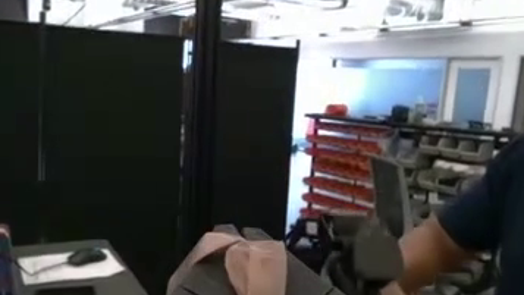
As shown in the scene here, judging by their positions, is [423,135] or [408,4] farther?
[408,4]

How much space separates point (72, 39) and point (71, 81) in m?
0.21

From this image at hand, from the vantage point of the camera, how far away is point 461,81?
17.142 ft

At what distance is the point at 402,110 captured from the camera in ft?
11.95

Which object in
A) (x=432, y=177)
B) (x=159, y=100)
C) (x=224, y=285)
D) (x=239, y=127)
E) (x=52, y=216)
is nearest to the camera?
(x=224, y=285)

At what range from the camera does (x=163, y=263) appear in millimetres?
2605

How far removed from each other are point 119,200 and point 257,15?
353.2cm

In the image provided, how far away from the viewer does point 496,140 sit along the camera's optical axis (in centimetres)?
319.4

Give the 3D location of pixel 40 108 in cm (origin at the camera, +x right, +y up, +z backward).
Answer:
(-107.0, 19.2, -219.2)

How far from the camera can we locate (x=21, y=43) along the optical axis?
7.008ft

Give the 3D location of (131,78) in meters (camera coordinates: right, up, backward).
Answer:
(-0.687, 0.360, -2.441)

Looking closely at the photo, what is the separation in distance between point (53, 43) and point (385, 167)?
179.7cm

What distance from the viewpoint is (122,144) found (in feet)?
7.97

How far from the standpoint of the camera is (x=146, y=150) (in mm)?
2502

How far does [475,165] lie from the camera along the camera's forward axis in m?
3.25

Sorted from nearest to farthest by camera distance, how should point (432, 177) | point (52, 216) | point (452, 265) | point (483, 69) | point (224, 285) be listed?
point (224, 285), point (452, 265), point (52, 216), point (432, 177), point (483, 69)

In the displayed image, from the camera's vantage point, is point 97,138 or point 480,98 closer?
point 97,138

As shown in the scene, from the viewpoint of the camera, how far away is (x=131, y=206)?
247.6 centimetres

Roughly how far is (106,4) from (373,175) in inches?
153.91

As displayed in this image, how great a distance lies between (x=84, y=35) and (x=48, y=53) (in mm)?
199

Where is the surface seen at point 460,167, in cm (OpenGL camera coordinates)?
(130.0, -14.1, -331.6)

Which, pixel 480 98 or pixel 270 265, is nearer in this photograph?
pixel 270 265

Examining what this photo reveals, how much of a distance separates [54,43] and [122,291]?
1.50 metres
